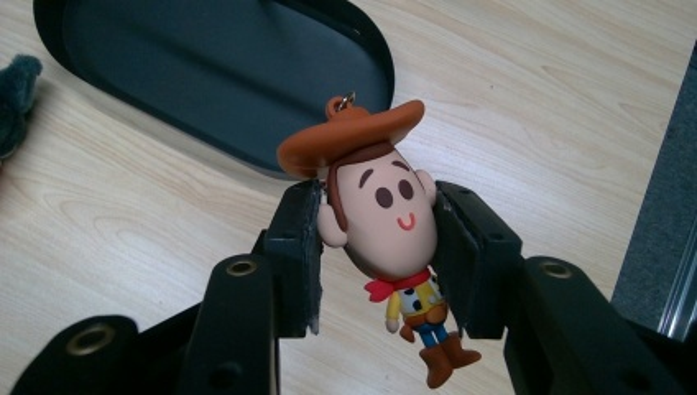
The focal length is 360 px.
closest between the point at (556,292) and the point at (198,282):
the point at (556,292)
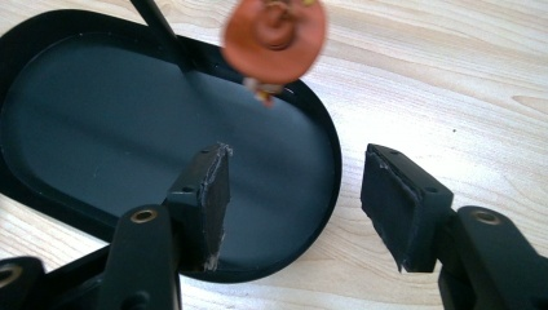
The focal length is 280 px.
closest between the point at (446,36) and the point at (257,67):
the point at (257,67)
